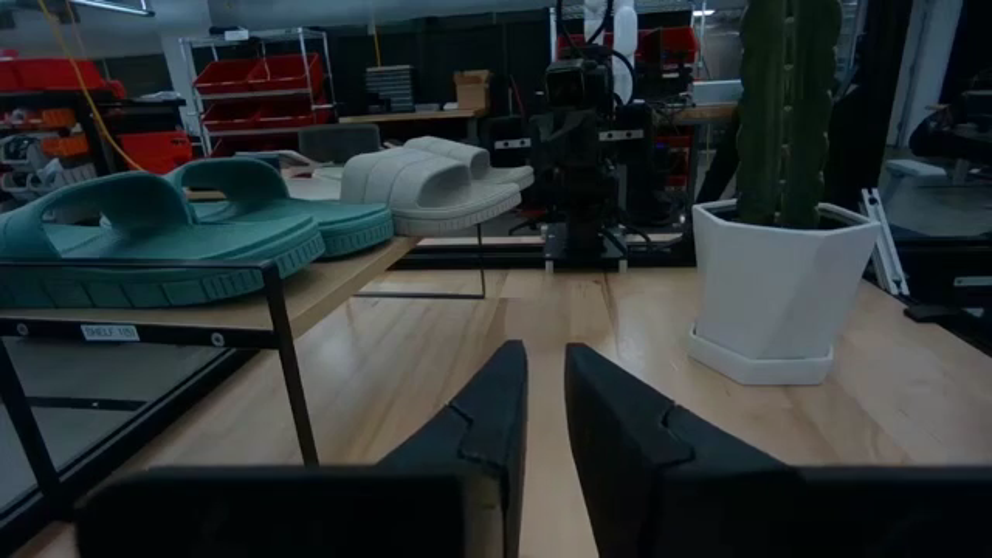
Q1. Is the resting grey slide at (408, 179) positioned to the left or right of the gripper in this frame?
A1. left

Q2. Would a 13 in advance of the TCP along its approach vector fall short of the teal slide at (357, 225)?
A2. no

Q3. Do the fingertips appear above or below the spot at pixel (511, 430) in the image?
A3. above

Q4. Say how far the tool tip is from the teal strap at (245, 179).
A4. approximately 16.8 in

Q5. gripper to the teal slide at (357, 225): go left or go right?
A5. left

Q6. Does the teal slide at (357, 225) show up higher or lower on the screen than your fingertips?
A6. higher

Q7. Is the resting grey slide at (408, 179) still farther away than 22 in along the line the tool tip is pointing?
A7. no

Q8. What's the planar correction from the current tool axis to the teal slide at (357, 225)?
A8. 4.4 in to the left, 1.0 in down

